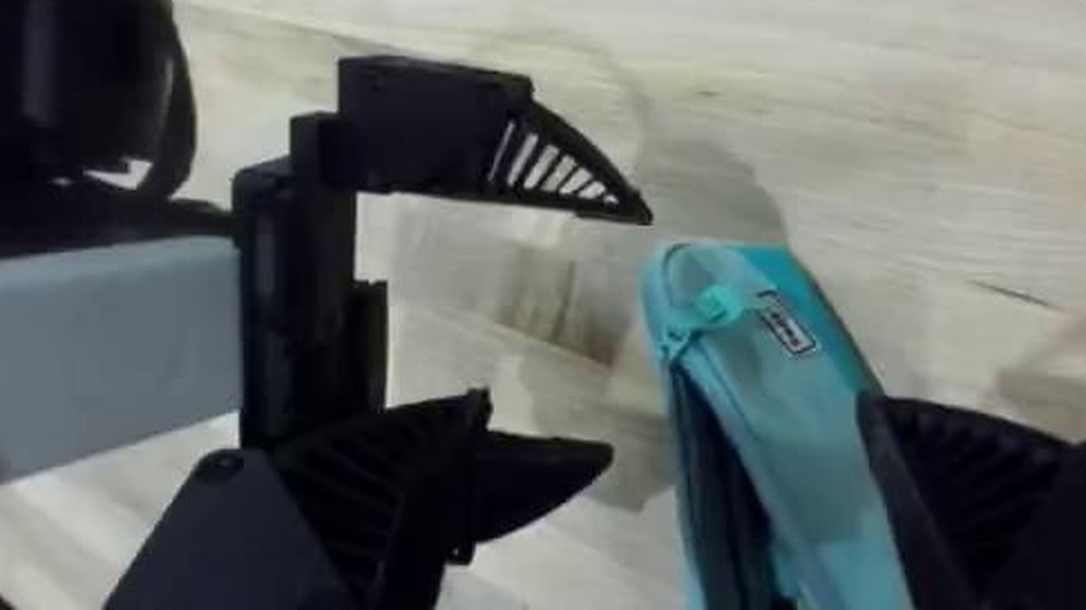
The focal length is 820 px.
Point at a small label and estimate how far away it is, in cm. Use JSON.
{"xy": [785, 329], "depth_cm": 33.2}
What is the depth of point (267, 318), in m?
0.258
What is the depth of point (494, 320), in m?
0.459
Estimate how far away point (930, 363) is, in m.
0.353
